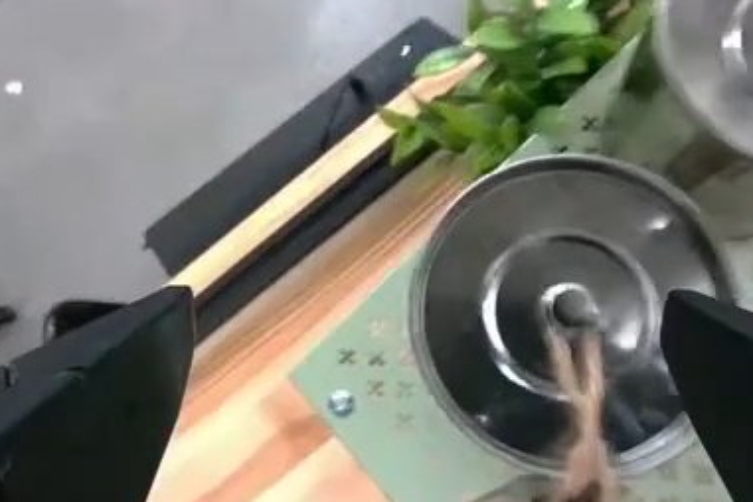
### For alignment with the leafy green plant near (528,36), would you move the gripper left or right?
right

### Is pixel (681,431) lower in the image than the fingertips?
yes

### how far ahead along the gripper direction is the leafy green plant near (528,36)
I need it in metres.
0.174

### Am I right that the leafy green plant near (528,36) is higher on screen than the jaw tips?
yes

